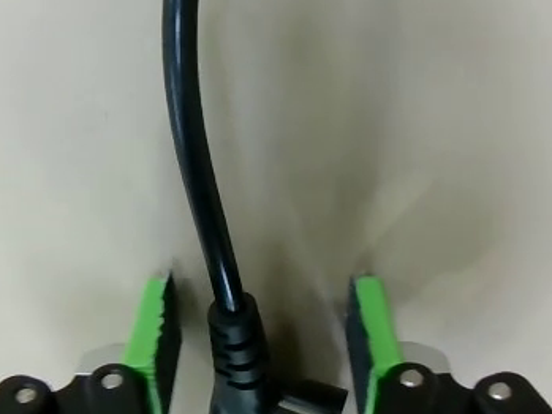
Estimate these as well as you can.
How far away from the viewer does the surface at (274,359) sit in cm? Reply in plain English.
The surface at (274,359) appears at a camera distance of 16.7 cm.
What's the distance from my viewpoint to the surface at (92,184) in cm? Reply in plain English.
The camera sees the surface at (92,184) at a depth of 15.0 cm.
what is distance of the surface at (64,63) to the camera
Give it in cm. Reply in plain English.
The distance between the lens and the surface at (64,63) is 14.0 cm.
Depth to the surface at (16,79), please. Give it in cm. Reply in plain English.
Looking through the camera, the surface at (16,79) is about 14.1 cm away.
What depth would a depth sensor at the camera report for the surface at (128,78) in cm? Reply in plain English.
The depth of the surface at (128,78) is 14.1 cm.
